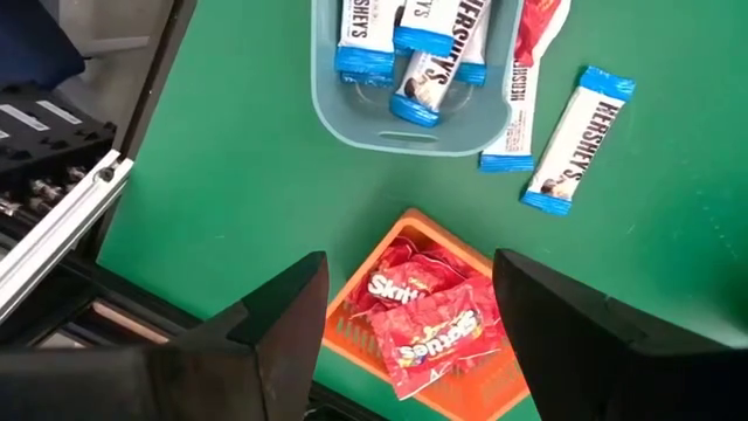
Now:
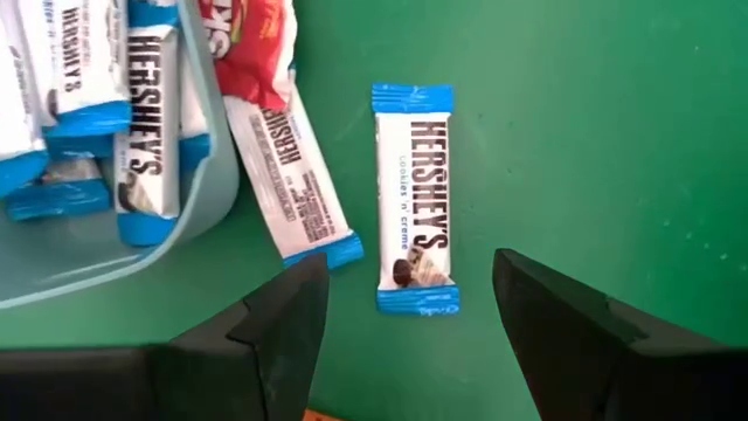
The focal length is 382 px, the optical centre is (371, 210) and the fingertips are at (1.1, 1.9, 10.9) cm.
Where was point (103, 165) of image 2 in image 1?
[398, 59]
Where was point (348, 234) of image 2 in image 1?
[528, 154]
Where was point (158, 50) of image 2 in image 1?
[481, 6]
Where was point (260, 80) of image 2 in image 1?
[523, 39]
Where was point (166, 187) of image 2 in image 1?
[443, 93]
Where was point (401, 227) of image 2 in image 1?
[560, 161]
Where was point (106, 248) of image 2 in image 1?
[381, 112]
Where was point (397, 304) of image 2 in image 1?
[533, 200]
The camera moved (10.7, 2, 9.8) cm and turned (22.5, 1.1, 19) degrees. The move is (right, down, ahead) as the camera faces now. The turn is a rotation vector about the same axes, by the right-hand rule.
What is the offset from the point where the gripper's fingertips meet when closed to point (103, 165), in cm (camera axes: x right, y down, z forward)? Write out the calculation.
Same point in image 1: (398, 59)
Lens distortion: small
Without the rotation = (398, 59) rotated by (-22.5, -1.1, -19) degrees = (366, 214)
Shift in x = 366 − 103 = 263 px
Pixels from centre = 366 − 371 = -5 px
Depth = (focal length × move right − pixels from centre × move ahead) ÷ shift = (382 × 10.7 − (-5) × 9.8) ÷ 263 = (4087.4 − (-49)) ÷ 263 = 4136.4 ÷ 263 = 15.7 cm
Right of the camera ≈ -11.2 cm
Down from the camera ≈ -1.9 cm
From the fingertips = (right, down, depth) − fingertips = (-11.2, -1.9, 15.7) − (1.1, 1.9, 10.9) = (-12.3, -3.8, 4.8) cm
Between the fingers? no
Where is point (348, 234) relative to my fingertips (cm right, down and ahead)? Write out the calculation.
Same point in image 1: (528, 154)
Lens distortion: small
Without the rotation = (528, 154) rotated by (-22.5, -1.1, -19) degrees = (517, 256)
Shift in x = 517 − 348 = 169 px
Pixels from centre = 517 − 371 = 146 px
Depth = (focal length × move right − pixels from centre × move ahead) ÷ shift = (382 × 10.7 − 146 × 9.8) ÷ 169 = (4087.4 − 1430.8) ÷ 169 = 2656.6 ÷ 169 = 15.7 cm
Right of the camera = (x − centre x) × depth ÷ focal length = (348 − 371) × 15.7 ÷ 382 = -0.9 cm
Down from the camera = (y − centre y) × depth ÷ focal length = (234 − 210) × 15.7 ÷ 382 = 1.0 cm
From the fingertips = (right, down, depth) − fingertips = (-0.9, 1.0, 15.7) − (1.1, 1.9, 10.9) = (-2.0, -0.9, 4.8) cm
Between the fingers? no
